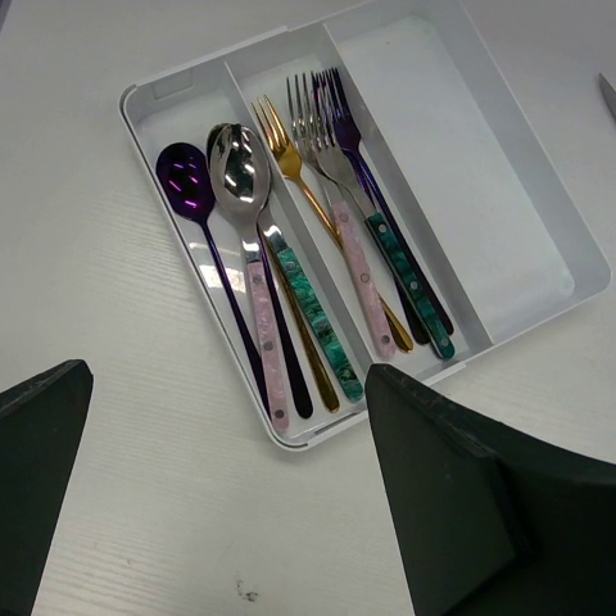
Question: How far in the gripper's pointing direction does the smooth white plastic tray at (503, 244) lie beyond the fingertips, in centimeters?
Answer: 20.0

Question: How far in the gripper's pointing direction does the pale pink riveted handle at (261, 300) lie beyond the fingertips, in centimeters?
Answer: 14.5

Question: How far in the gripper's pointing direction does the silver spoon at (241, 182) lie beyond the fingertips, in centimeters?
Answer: 20.6

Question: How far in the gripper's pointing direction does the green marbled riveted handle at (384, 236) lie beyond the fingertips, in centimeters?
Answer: 19.0

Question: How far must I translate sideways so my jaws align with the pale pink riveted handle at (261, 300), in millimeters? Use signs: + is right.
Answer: 14

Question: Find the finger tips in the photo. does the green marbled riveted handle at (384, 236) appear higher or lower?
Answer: higher

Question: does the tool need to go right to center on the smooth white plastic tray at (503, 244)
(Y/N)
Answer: Y

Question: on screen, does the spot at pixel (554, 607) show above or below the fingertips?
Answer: below

